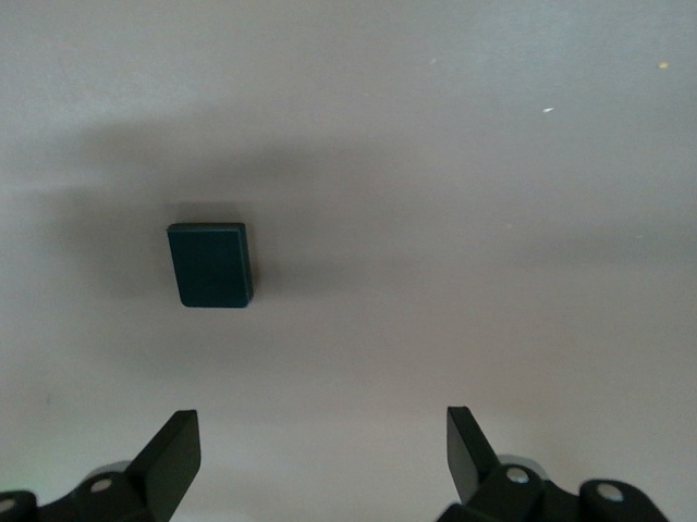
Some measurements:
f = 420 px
Q: Depth of pixel x=575, y=97 from the viewer in millimeters? Just the number.
A: 325
Q: What is the direct line distance between pixel x=494, y=206 and pixel x=649, y=197 in millimeters? Just the number.
A: 124
Q: the depth at pixel x=579, y=222 in millimeters? Just the number.
A: 359
Q: Quick one: depth of pixel x=494, y=206 in millimeters? Just the number.
A: 363
Q: what is distance of pixel x=649, y=197 to the camera
I need it in millimeters. Just the number.
A: 345
Q: Distance of pixel x=646, y=75 from the lens in millimeters? Just the number.
A: 314
Q: what depth is pixel x=246, y=347 at
I need it in millimeters. Just the number.
A: 447
Q: Camera distance of pixel x=326, y=295 in millimeters? Just the number.
A: 413
